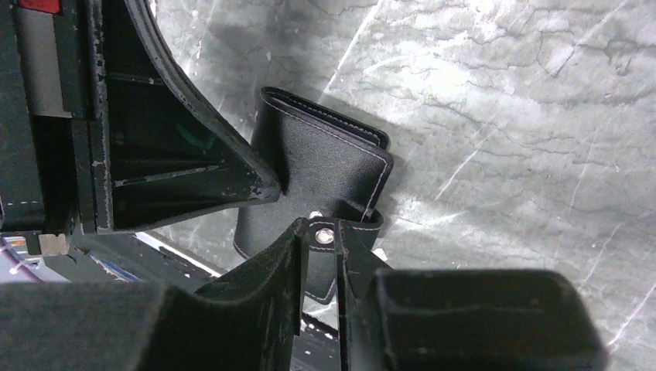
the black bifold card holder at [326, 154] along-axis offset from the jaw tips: 1.3 in
